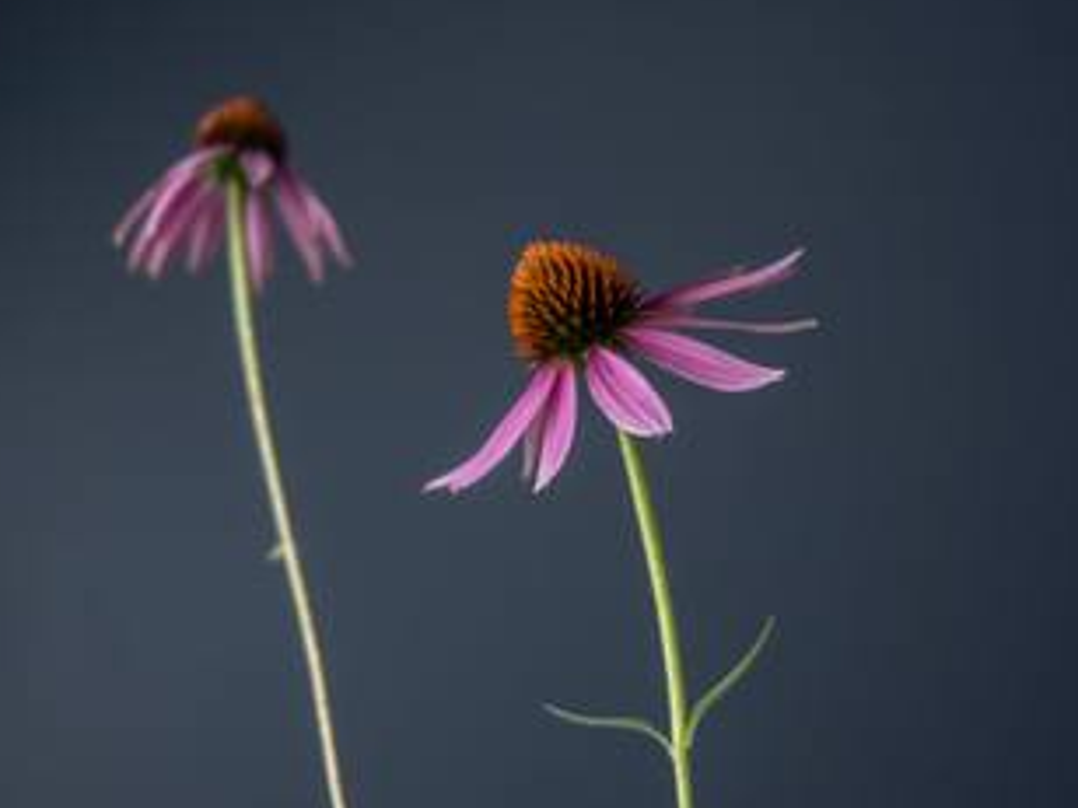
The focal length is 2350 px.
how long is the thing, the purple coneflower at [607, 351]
Somewhere around 9.9 centimetres.
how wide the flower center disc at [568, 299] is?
About 2.9 centimetres.
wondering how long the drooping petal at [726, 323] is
Somewhere around 4.0 centimetres.
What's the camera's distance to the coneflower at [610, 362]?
Close to 52.1 centimetres.
